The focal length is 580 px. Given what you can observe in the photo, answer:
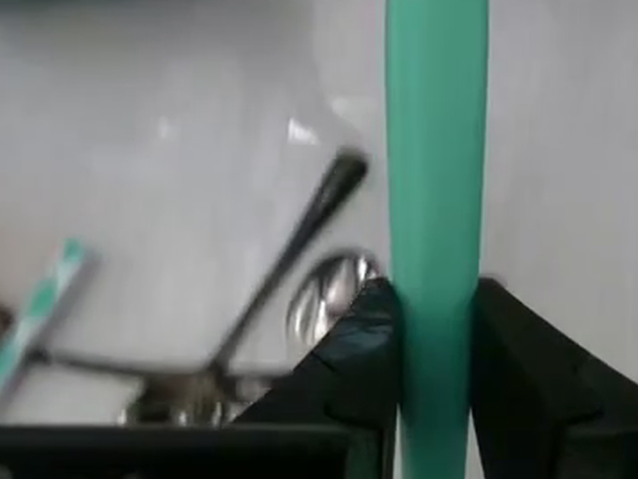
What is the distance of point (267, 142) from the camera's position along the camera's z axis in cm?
28.5

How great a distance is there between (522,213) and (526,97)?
6.1cm

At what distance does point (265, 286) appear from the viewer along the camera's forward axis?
0.858 ft

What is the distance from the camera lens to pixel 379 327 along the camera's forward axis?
8.4 centimetres

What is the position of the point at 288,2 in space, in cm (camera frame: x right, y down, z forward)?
(-1.6, -12.8, 31.0)

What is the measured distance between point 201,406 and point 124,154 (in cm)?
13.0

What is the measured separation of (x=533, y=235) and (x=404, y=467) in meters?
0.18

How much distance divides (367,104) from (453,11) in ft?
0.65

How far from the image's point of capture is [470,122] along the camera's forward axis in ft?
0.29

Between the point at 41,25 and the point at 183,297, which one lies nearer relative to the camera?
the point at 183,297

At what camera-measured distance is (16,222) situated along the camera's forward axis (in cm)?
28.8

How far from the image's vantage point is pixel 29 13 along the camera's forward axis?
0.33 metres

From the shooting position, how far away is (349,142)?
27.9cm

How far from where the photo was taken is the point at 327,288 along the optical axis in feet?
0.83

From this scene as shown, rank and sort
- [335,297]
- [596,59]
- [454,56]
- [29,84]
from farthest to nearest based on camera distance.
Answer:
[29,84] → [596,59] → [335,297] → [454,56]

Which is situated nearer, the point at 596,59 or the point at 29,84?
the point at 596,59

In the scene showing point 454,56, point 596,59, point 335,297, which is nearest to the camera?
point 454,56

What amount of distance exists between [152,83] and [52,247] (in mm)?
95

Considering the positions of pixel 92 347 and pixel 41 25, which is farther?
pixel 41 25

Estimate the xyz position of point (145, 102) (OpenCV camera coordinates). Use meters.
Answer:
(-0.088, -0.070, 0.301)

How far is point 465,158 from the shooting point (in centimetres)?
9.0

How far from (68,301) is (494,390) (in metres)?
0.23

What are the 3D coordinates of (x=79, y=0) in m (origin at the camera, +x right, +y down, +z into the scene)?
(-0.132, -0.133, 0.326)
